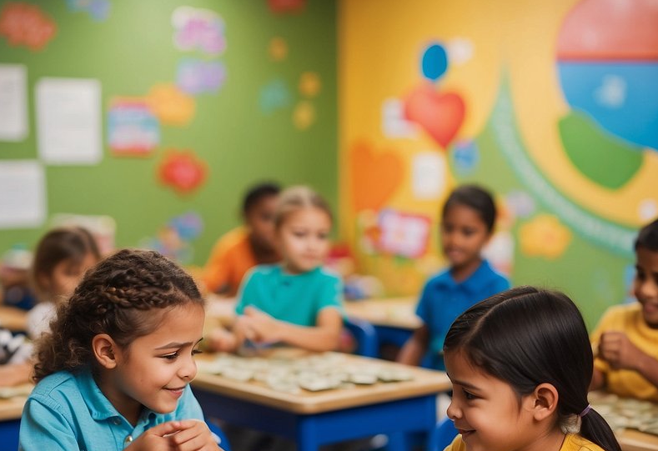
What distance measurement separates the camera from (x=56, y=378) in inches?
66.1

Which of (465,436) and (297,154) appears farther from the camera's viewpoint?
(297,154)

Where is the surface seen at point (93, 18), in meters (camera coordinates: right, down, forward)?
(-1.28, -1.13, 5.31)

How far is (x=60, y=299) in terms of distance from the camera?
1783 mm

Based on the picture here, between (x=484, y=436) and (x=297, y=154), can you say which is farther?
(x=297, y=154)

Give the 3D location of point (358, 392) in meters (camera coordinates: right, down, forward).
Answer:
(0.08, 0.44, 2.55)

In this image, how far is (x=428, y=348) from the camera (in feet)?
11.8

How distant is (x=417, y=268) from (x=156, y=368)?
4.12 m

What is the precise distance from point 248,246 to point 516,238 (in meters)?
1.40

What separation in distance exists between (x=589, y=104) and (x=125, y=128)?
249 centimetres

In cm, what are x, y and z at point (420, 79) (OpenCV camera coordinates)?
(53, -84, 563)

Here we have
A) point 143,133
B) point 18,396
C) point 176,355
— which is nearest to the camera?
point 176,355

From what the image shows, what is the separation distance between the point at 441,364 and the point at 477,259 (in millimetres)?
405

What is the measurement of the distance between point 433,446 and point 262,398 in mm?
630

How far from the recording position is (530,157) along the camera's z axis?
4988 millimetres

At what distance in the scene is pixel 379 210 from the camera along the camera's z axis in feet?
19.5

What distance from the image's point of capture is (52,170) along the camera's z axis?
5197 mm

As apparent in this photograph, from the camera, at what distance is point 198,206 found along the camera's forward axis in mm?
5691

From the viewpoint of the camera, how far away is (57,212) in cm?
521

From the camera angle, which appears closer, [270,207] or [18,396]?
[18,396]

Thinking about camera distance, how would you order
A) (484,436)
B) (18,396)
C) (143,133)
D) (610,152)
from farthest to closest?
1. (143,133)
2. (610,152)
3. (18,396)
4. (484,436)

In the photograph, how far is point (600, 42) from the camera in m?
4.64

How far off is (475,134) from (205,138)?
61.9 inches
